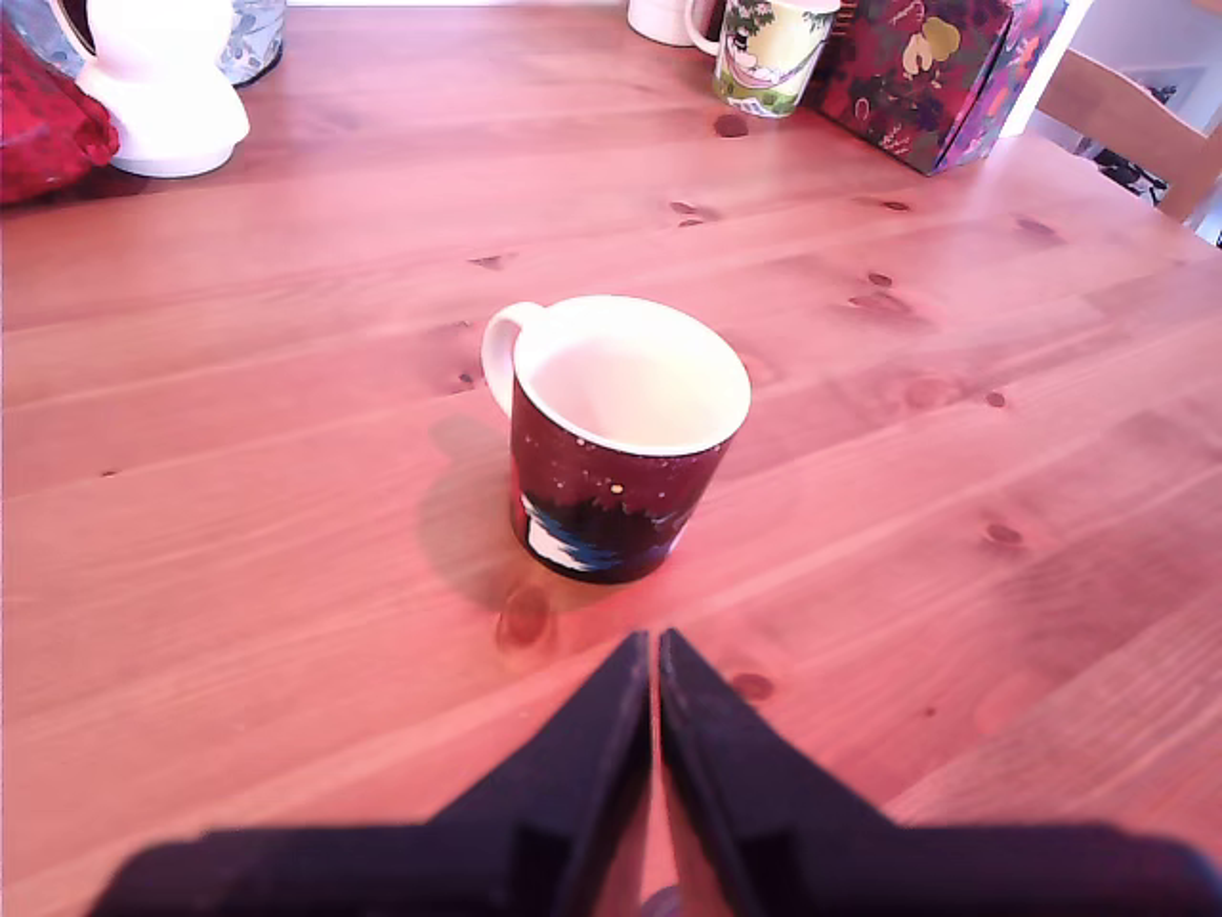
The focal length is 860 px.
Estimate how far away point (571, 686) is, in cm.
29.6
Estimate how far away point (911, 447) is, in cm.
42.3
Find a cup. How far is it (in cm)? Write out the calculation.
Pixel: (625, 400)
Edges: (601, 296), (652, 570)
Span in pixels = √((652 − 601)² + (570 − 296)²) = 279 px
True span ≈ 10.5 cm
Depth = focal length × true span ÷ span in pixels = 860 × 10.5 ÷ 279 = 32.4 cm
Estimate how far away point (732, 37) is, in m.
0.654
